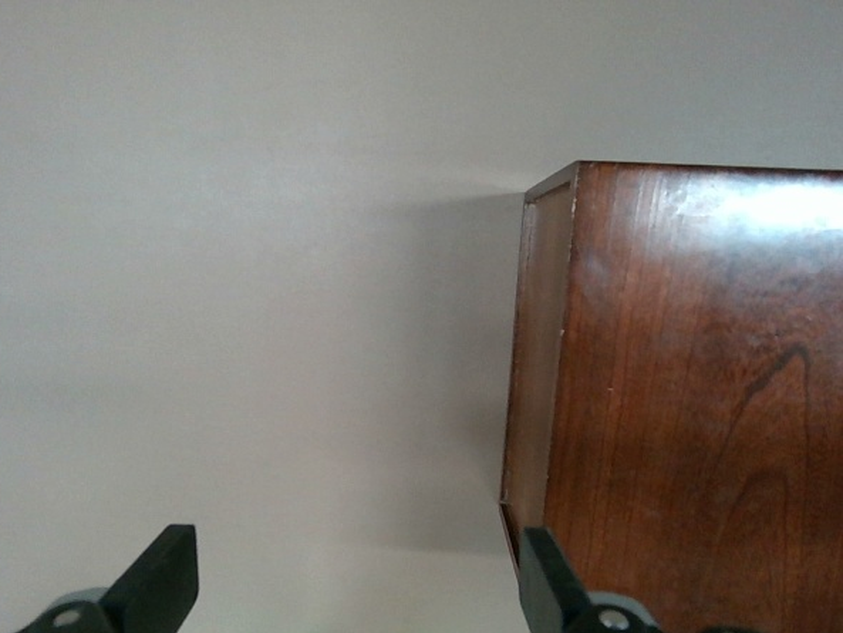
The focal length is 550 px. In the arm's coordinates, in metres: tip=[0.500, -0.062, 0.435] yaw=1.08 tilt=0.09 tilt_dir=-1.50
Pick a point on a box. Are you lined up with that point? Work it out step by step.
Box: pixel (687, 397)
Spot straight below the gripper: (414, 350)
Gap right in the picture ≈ 0.196 m
Gap up in the picture ≈ -0.005 m
Picture right, in the arm's axes = (cos(yaw), sin(yaw)) = (cos(1.08), sin(1.08)) = (0.471, 0.882)
Picture up, in the arm's axes = (-sin(yaw), cos(yaw)) = (-0.882, 0.471)
Move = gap right × picture right + gap up × picture up = 0.196 × (0.471, 0.882) + (-0.005) × (-0.882, 0.471) = (0.097, 0.171) m
Goal = tip + move = (0.500, -0.062) + (0.097, 0.171) = (0.597, 0.109) m
Distance to move = √(0.097² + 0.171²) = 0.197 m
Lined up (within 0.02 m)? 0.197 ≥ 0.02, so no
